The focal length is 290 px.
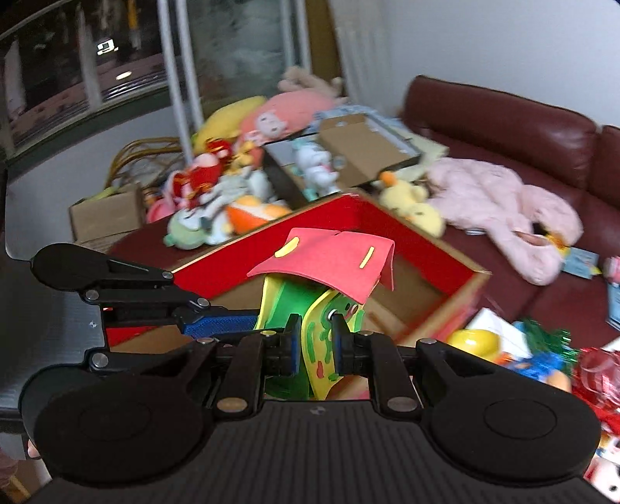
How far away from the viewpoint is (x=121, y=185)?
1.538 meters

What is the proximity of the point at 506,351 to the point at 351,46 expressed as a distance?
152.9 cm

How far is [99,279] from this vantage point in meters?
0.120

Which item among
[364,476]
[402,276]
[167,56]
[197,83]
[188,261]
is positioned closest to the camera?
[364,476]

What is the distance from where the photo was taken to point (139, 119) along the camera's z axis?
205.0 centimetres

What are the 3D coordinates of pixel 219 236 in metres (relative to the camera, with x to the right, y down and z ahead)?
(-0.302, -0.047, 0.851)

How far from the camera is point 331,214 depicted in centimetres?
47.3

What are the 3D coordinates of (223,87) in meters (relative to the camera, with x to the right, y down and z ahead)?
(-0.532, -0.917, 1.379)

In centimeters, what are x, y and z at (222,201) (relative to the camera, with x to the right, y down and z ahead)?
(-29.3, -15.5, 84.7)

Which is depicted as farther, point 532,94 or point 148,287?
point 532,94

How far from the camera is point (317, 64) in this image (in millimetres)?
1447

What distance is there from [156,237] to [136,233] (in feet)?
0.423

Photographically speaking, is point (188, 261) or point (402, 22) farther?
point (402, 22)

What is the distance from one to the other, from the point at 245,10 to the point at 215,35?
0.236 metres

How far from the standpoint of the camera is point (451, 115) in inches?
41.47

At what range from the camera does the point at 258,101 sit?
1208 mm

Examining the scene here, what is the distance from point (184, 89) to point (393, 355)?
64.39 inches

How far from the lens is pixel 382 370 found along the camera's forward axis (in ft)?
0.239

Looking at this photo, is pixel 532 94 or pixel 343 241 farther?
pixel 532 94

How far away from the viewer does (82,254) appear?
126 mm

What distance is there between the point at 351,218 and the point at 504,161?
32.02 inches

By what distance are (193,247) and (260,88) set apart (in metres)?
1.193

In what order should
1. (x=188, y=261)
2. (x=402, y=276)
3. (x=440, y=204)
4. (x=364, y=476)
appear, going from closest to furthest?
(x=364, y=476) → (x=188, y=261) → (x=402, y=276) → (x=440, y=204)
